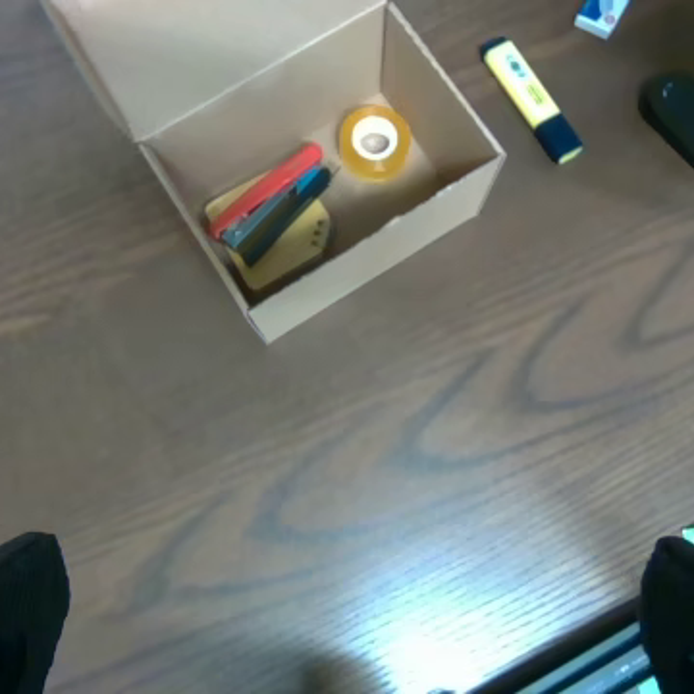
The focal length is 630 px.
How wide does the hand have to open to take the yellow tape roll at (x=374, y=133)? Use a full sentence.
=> The yellow tape roll at (x=374, y=133) is roughly 2.1 inches across.
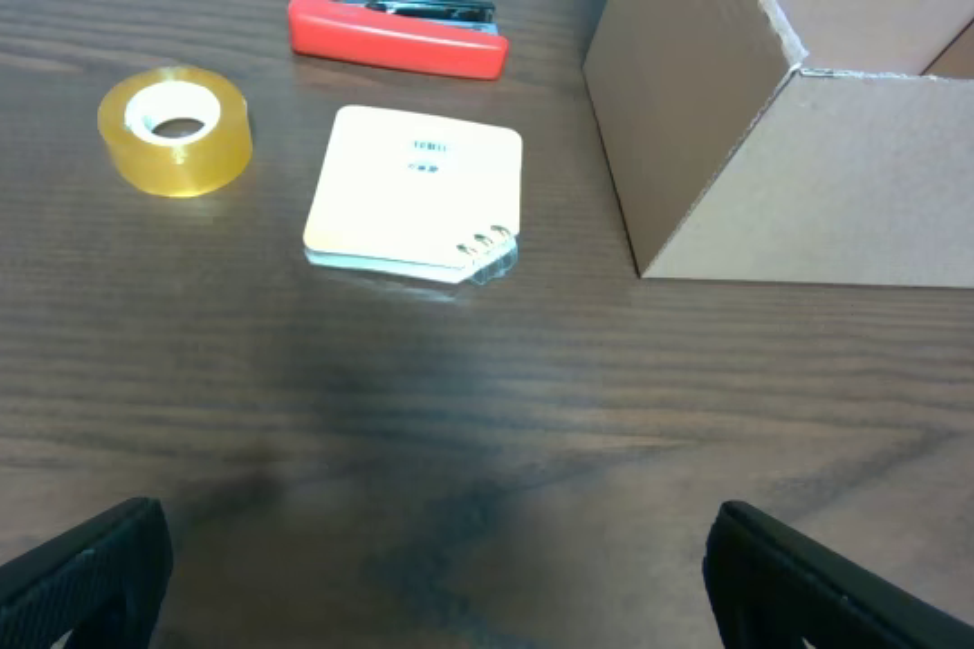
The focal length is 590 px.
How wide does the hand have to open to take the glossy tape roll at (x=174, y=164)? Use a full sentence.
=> The glossy tape roll at (x=174, y=164) is roughly 2.1 inches across.
